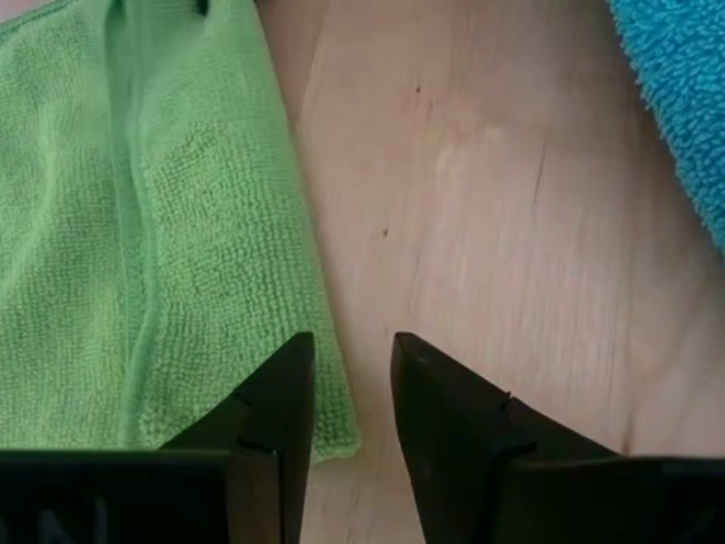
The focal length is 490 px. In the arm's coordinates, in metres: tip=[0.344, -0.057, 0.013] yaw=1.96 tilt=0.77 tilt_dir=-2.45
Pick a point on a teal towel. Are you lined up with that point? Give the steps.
Teal towel: at (703, 44)
Going straight down, the gripper lands at: (365, 377)
Offset right in the picture ≈ 0.078 m
Offset up in the picture ≈ 0.058 m
Picture right, in the arm's axes = (cos(yaw), sin(yaw)) = (cos(1.96), sin(1.96)) = (-0.379, 0.925)
Picture up, in the arm's axes = (-sin(yaw), cos(yaw)) = (-0.925, -0.379)
Move = offset right × picture right + offset up × picture up = 0.078 × (-0.379, 0.925) + 0.058 × (-0.925, -0.379) = (-0.083, 0.050) m
New position = tip + move = (0.344, -0.057) + (-0.083, 0.050) = (0.261, -0.007) m
Length of the move = √((-0.083)² + 0.050²) = 0.097 m
Lined up (within 0.02 m)? 0.097 ≥ 0.02, so no
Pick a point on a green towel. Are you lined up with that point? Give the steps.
Green towel: at (68, 266)
Going straight down, the gripper lands at: (365, 377)
Offset right in the picture ≈ -0.094 m
Offset up in the picture ≈ 0.039 m
Picture right, in the arm's axes = (cos(yaw), sin(yaw)) = (cos(1.96), sin(1.96)) = (-0.379, 0.925)
Picture up, in the arm's axes = (-sin(yaw), cos(yaw)) = (-0.925, -0.379)
Move = offset right × picture right + offset up × picture up = -0.094 × (-0.379, 0.925) + 0.039 × (-0.925, -0.379) = (0.000, -0.102) m
New position = tip + move = (0.344, -0.057) + (0.000, -0.102) = (0.344, -0.159) m
Length of the move = √(0.000² + (-0.102)²) = 0.102 m
Lined up (within 0.02 m)? 0.102 ≥ 0.02, so no
